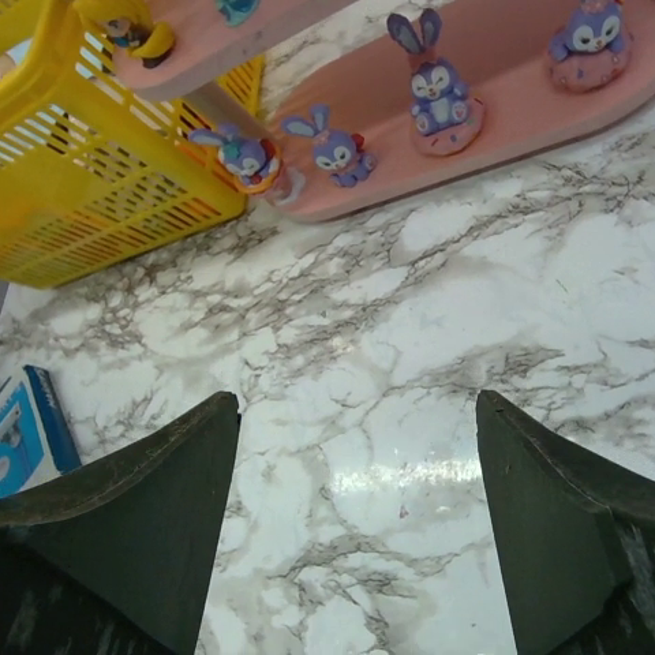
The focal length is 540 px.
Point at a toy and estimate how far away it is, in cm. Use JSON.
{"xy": [339, 150], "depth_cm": 42.2}
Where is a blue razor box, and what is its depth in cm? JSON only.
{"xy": [23, 442], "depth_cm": 60.1}
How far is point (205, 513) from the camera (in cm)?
11.9
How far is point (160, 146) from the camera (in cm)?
46.4
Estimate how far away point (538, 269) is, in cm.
38.2
